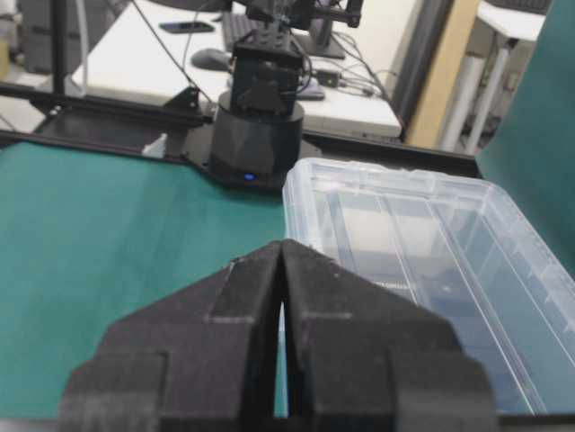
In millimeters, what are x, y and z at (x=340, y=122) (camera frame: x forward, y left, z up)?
(993, -95, 172)

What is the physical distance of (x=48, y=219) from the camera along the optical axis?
0.581 metres

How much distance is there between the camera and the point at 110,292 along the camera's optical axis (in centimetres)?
50.1

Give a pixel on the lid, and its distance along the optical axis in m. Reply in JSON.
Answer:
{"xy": [422, 234], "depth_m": 0.509}

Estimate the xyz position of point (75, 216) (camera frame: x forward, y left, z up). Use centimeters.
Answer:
(59.2, 21.1, 0.8)

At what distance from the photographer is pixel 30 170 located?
65.3 cm

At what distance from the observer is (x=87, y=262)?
1.747ft

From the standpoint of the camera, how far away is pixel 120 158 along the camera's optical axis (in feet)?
2.330

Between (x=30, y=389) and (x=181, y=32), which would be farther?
(x=181, y=32)

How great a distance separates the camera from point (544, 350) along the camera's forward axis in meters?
0.410

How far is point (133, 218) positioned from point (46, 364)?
211 mm

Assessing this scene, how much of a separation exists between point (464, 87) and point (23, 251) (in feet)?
6.738

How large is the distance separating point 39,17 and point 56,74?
2.035 metres

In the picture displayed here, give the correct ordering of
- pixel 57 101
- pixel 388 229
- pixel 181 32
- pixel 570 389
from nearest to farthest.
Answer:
pixel 570 389 → pixel 388 229 → pixel 57 101 → pixel 181 32

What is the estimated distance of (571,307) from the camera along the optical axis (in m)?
0.398

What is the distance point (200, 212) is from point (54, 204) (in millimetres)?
150

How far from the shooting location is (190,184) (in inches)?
26.72
